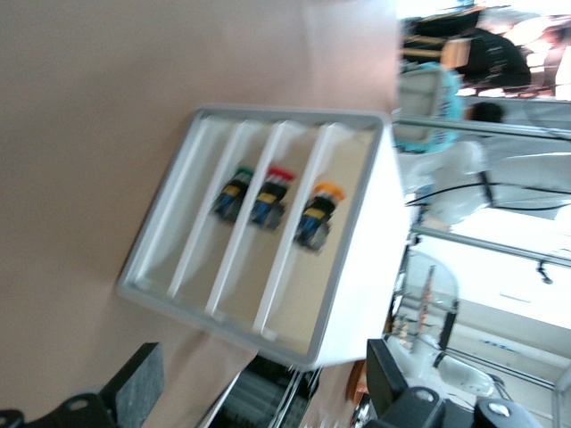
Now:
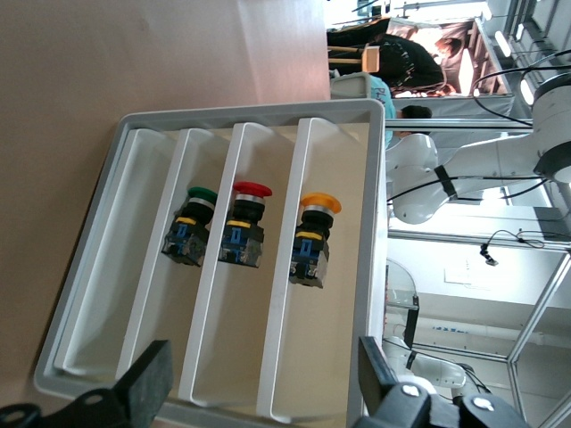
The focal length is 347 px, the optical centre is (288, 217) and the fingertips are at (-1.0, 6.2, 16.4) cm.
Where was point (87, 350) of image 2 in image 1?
[152, 274]
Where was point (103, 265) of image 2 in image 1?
[170, 216]
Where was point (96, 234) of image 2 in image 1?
[168, 194]
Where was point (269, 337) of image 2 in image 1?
[270, 282]
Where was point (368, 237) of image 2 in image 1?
[351, 222]
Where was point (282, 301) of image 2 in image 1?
[283, 258]
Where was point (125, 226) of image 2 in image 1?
[188, 190]
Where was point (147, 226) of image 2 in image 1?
[202, 192]
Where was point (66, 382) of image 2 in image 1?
[135, 293]
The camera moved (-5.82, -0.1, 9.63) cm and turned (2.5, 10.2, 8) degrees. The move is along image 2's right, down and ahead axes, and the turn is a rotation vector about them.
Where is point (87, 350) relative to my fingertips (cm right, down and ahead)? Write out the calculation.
Same point in image 1: (152, 274)
Lens distortion: small, but the shift is too small to rely on once the turn is undone
Depth by eye ≈ 32.6 cm
Right of the camera ≈ -19.1 cm
Down from the camera ≈ 12.7 cm
Offset = (right, down, depth) − fingertips = (-19.1, 12.7, 32.6) − (-1.0, 6.2, 16.4) = (-18.1, 6.5, 16.2) cm
Would closing now pinch that exact spot? no
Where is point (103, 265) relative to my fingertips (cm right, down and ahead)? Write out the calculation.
Same point in image 1: (170, 216)
Lens distortion: small
With the camera's turn undone = (170, 216) rotated by (-2.5, -10.2, -8) degrees = (98, 254)
Disparity in y = 254 − 265 = -11 px
Pixels from centre = 254 − 217 = 37 px
Depth = (focal length × move down − pixels from centre × move ahead) ÷ disparity = (347 × (-0.1) − 37 × 9.63) ÷ (-11) = (-34.7 − 356.31) ÷ (-11) = -391.01 ÷ (-11) = 35.5 cm
Right of the camera ≈ -19.1 cm
Down from the camera ≈ 4.9 cm
Offset = (right, down, depth) − fingertips = (-19.1, 4.9, 35.5) − (-1.0, 6.2, 16.4) = (-18.1, -1.3, 19.1) cm
Would closing now pinch that exact spot? no
